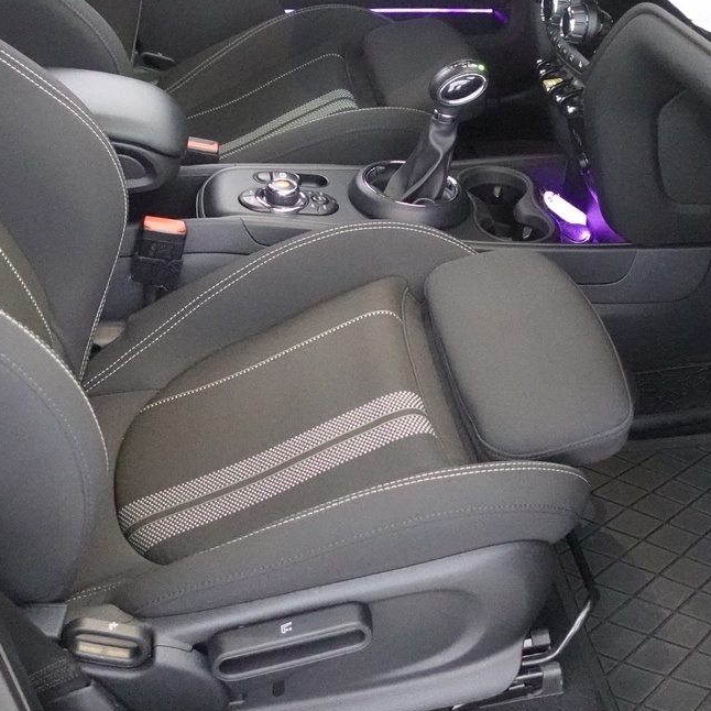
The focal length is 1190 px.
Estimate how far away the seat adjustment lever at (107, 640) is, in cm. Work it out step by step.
Edges: (63, 629), (153, 644)
Real size ≈ 8.0 cm
Size in pixels = sqrt((153 - 63)^2 + (644 - 629)^2) = 91 px
Distance from the camera = focal length * real size / size in pixels = 1190 * 8.0 / 91 = 104.6 cm
